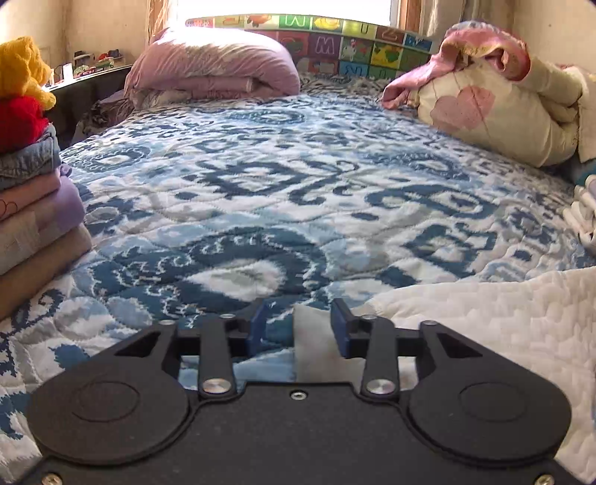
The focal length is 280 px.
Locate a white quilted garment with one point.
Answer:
[484,328]

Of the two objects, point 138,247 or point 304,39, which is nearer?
point 138,247

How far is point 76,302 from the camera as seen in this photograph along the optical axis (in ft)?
0.57

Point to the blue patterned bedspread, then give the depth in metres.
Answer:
[282, 179], 0.363 metres

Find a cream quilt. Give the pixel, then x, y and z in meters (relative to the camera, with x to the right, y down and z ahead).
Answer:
[495,104], at (0.546, -0.377, 0.559)

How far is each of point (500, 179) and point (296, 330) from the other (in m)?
0.55

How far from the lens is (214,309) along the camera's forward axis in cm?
18.8

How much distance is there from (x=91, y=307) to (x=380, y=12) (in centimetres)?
183.2

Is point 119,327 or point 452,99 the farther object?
point 452,99

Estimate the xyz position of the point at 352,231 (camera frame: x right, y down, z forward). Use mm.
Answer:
(53, -9, 271)

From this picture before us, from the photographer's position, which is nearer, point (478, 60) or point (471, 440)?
point (471, 440)

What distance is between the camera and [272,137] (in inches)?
20.30

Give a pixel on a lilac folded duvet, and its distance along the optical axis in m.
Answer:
(216, 67), 0.786 m

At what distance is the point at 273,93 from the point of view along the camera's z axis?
2.945 feet

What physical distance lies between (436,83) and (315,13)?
3.060 ft

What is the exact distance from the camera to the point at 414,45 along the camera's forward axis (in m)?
1.14

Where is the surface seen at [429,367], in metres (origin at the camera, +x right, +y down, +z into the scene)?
(0.040, 0.038, 0.071)

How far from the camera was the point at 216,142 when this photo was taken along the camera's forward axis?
48.4cm

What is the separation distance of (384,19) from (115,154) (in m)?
1.61

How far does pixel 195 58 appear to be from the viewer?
2.454 feet

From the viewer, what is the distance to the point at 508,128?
570 millimetres
